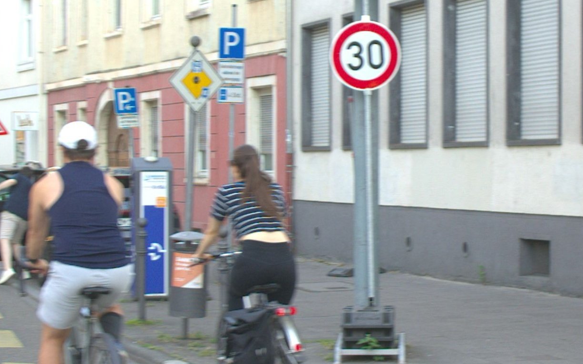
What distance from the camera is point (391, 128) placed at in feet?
79.2

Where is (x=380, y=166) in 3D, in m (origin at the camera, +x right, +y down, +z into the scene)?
(1.30, -0.23, 23.84)

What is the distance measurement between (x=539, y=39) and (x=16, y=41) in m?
30.6

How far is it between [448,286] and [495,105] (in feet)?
7.81

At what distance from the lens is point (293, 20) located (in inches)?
1095

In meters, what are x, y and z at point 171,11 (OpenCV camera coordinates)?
(-2.57, -3.65, 34.97)

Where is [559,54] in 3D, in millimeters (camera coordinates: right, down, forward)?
(3138, -1481, 19219)

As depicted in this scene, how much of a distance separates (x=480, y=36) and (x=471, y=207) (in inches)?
87.3

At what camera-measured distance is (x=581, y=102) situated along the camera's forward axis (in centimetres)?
1837

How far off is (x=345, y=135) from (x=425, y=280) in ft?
16.3

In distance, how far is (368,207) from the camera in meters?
24.5

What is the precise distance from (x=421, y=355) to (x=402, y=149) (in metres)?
10.2

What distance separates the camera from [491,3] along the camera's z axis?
21.0 meters

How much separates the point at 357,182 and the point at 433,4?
3.66 m

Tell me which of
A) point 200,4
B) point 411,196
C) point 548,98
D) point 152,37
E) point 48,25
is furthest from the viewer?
point 48,25

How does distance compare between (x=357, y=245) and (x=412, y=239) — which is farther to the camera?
(x=357, y=245)

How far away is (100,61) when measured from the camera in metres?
40.1

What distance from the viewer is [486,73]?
68.9ft

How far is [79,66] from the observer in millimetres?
42087

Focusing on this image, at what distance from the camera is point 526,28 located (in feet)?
64.5

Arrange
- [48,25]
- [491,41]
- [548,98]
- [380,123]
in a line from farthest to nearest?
[48,25]
[380,123]
[491,41]
[548,98]

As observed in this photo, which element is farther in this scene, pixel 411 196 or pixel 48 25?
pixel 48 25

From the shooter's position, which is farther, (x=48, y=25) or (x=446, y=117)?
(x=48, y=25)
